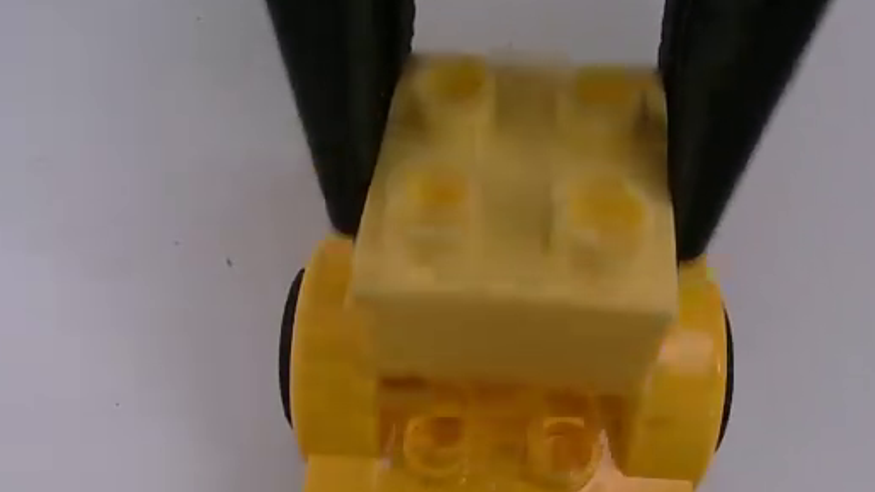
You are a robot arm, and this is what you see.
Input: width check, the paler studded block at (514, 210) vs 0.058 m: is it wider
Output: No
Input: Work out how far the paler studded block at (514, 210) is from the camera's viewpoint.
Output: About 71 mm
